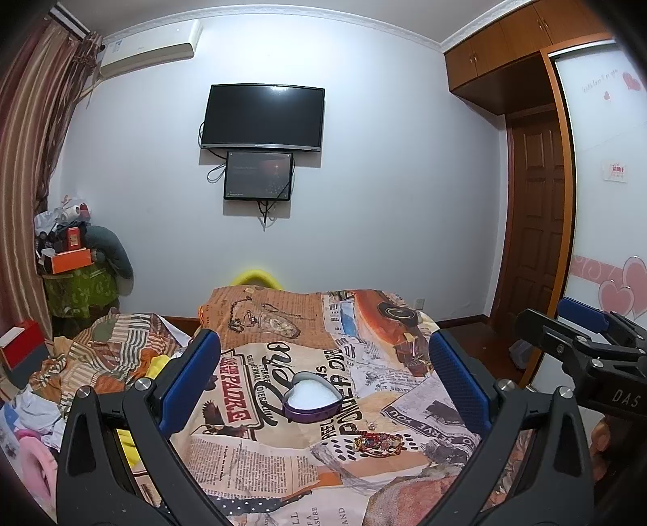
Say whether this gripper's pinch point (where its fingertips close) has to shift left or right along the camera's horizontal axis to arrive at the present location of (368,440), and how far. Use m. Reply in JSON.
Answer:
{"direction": "right", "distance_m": 0.062}

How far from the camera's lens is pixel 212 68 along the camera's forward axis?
1.178 meters

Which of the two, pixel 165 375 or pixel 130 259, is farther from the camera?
pixel 130 259

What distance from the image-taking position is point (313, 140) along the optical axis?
1.373 metres

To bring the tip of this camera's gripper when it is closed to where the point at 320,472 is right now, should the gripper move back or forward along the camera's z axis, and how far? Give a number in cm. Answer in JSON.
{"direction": "forward", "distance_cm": 8.1}

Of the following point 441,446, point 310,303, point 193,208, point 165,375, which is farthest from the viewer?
point 193,208

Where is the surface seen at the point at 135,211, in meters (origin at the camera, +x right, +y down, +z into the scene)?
(-1.242, -0.325, 1.269)

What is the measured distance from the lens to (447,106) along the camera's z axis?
1.561 metres

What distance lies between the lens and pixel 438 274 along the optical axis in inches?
72.48

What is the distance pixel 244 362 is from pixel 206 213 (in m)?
1.147

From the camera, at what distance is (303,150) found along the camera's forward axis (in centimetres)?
140.2

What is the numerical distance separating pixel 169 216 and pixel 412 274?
174.2cm

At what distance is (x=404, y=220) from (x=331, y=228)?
533 mm

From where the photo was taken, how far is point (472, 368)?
75 millimetres

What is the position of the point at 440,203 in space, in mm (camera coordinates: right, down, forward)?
(886, -438, 1712)

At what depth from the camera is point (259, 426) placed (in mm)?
307

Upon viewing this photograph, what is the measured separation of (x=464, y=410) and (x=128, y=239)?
6.060ft

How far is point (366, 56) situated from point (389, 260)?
5.114ft

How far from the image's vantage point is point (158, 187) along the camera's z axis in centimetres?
128.3

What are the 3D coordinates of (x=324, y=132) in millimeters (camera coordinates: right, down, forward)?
(5, -821, 1439)

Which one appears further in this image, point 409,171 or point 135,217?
point 409,171

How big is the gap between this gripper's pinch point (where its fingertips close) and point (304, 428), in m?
0.309

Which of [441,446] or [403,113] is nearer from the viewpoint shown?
[441,446]

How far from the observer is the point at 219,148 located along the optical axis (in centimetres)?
130.1

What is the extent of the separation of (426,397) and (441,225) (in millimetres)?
1603

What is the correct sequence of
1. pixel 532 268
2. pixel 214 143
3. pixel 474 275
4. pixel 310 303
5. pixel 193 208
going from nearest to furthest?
1. pixel 310 303
2. pixel 214 143
3. pixel 193 208
4. pixel 532 268
5. pixel 474 275

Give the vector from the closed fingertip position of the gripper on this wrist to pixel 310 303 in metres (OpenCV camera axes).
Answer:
(-0.050, 0.125, 0.796)
